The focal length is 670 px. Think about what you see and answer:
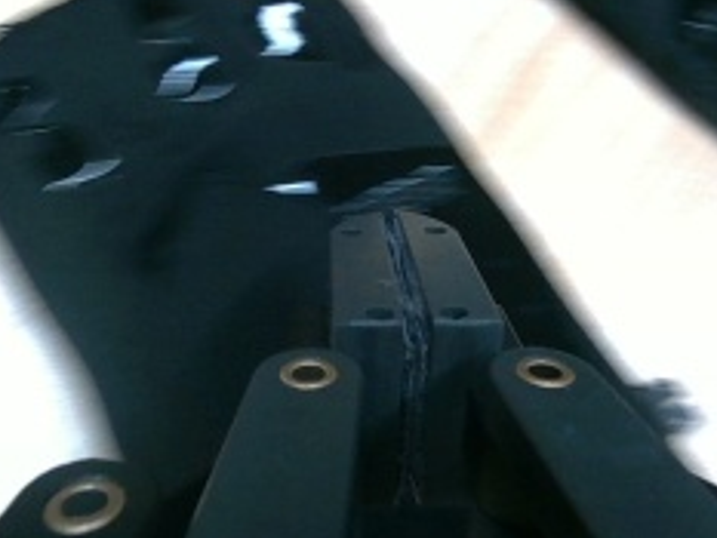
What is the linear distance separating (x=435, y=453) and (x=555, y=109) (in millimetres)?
115

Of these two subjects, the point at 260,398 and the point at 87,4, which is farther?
the point at 87,4

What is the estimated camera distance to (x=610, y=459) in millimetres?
63

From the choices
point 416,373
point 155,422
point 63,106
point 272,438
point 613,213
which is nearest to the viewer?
point 272,438

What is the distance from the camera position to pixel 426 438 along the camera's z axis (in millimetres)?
87

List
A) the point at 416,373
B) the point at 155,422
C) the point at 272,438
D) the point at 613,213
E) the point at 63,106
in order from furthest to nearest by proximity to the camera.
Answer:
1. the point at 613,213
2. the point at 63,106
3. the point at 155,422
4. the point at 416,373
5. the point at 272,438

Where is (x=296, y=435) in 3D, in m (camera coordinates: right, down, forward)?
(-0.006, 0.017, 0.067)

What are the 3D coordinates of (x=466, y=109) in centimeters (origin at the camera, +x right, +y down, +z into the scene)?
(2.7, -4.0, 16.8)

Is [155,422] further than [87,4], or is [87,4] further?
[87,4]

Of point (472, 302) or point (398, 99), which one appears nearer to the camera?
point (472, 302)

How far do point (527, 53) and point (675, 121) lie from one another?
1.68 inches

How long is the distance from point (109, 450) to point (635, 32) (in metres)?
0.168

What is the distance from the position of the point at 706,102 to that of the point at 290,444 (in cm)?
16.3

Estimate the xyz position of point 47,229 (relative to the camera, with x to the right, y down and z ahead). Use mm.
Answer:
(-62, -8, 131)

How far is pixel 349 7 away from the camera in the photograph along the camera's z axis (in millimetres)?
171

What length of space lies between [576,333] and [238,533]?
4.20 inches

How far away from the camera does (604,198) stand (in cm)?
16.4

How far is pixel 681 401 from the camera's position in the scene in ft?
0.478

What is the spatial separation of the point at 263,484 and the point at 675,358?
0.393 ft

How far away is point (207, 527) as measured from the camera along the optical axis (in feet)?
0.177

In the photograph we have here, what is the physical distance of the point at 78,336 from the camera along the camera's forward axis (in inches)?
4.85

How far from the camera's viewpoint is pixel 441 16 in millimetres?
179

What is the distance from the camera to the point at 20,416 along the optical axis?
122mm
